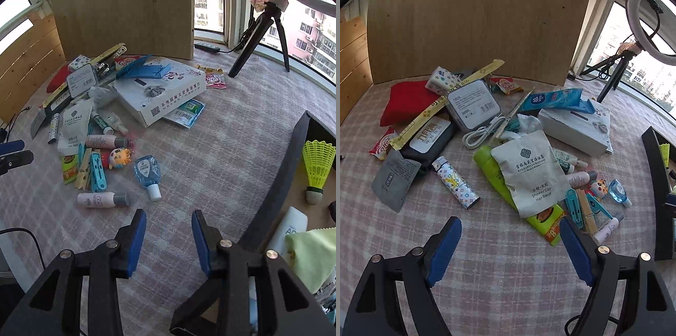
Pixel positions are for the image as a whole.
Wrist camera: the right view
How far back from the lens is pixel [549, 109]? In centimetres, please.
Answer: 23.5 cm
How far back from the lens is the patterned lighter at [456, 182]? In centimetres, please.
Answer: 18.9 cm
How far back from the lens is the green tube at [492, 168]? In centimetres, please.
Answer: 19.1 cm
How far back from the lens is the red pouch at [407, 103]? In centimetres, please.
Answer: 20.9 cm
How far back from the lens is the white shower-cap pouch at [530, 172]? In centimetres, please.
Answer: 18.6 cm
How far back from the lens is pixel [420, 58]? In centimetres, please.
Answer: 27.6 cm
Which is closer to where the photo was taken from, pixel [540, 234] or pixel [572, 235]?
Answer: pixel [572, 235]
I'd like to know which is nearer the camera: pixel [517, 128] or pixel [516, 82].
Answer: pixel [517, 128]
